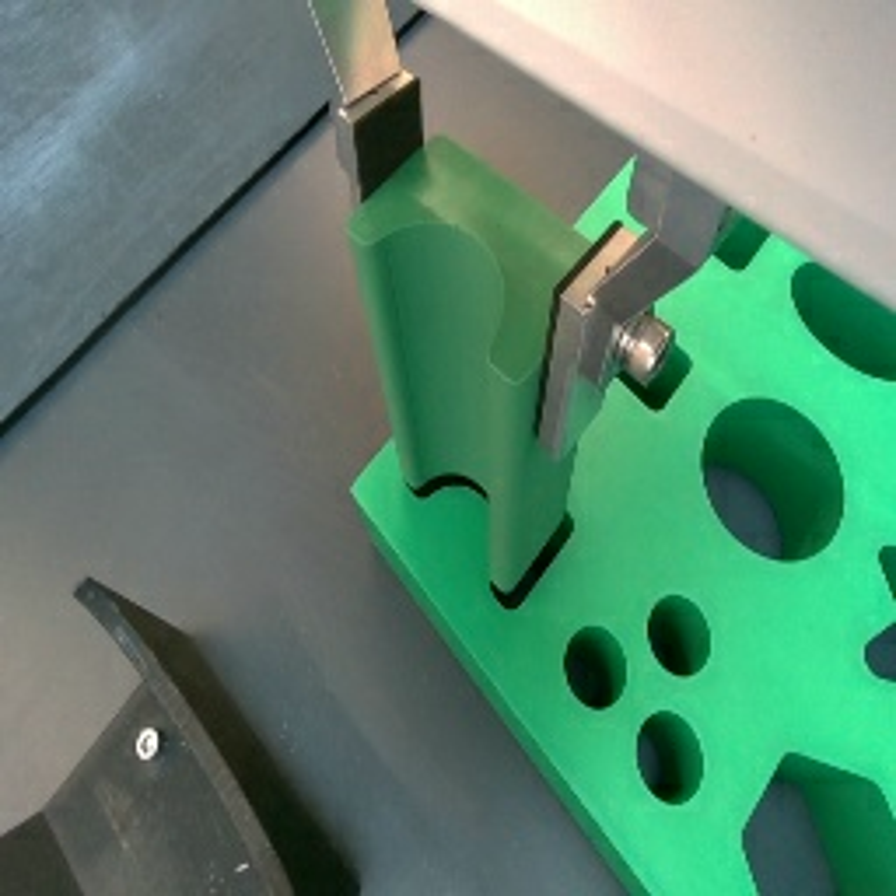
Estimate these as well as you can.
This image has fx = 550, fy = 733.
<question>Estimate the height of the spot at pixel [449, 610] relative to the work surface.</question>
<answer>It's 4.8 centimeters up.</answer>
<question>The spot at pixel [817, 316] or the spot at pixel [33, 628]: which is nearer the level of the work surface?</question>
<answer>It's the spot at pixel [33, 628].</answer>
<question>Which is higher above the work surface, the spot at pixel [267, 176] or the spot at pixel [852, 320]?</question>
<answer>It's the spot at pixel [852, 320].</answer>
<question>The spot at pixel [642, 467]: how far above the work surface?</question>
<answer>It's 4.9 centimeters up.</answer>
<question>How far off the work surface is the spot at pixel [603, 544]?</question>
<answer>It's 4.9 centimeters up.</answer>
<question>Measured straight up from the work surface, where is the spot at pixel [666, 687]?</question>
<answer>Its height is 4.9 centimeters.</answer>
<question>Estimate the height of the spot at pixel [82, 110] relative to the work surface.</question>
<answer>It's 5.3 centimeters up.</answer>
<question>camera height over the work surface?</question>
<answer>It's 24.9 centimeters up.</answer>
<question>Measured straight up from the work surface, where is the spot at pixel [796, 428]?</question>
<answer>It's 4.3 centimeters up.</answer>
